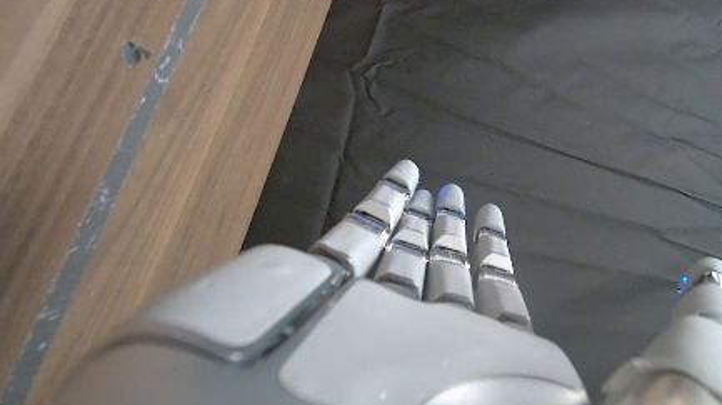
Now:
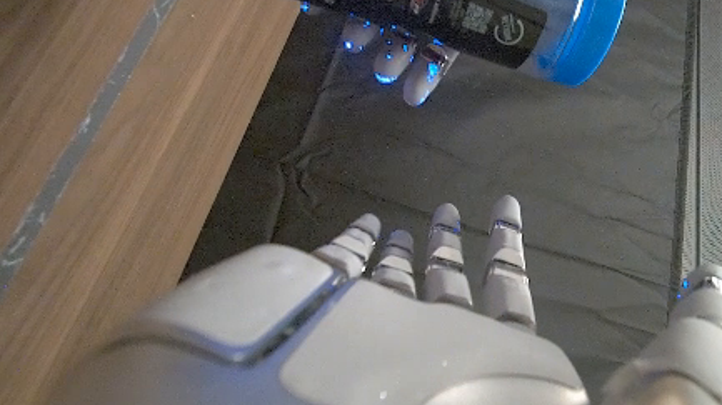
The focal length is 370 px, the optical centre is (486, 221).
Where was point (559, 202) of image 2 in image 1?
[619, 120]
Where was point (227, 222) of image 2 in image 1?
[306, 129]
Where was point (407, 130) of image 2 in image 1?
[467, 44]
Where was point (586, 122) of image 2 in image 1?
[646, 38]
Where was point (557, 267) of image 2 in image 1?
[618, 185]
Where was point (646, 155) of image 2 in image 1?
[710, 75]
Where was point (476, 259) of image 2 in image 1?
[537, 172]
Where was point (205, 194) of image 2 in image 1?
[287, 95]
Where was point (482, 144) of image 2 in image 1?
[541, 58]
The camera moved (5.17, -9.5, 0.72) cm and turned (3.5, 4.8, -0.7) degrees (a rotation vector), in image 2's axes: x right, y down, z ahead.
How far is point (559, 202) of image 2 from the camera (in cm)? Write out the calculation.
In image 1: (619, 120)
Lens distortion: small, but non-square pixels can throw off triangulation
Depth: about 71.1 cm
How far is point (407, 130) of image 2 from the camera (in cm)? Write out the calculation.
In image 1: (467, 44)
Lens distortion: small, but non-square pixels can throw off triangulation
Depth: about 61.5 cm
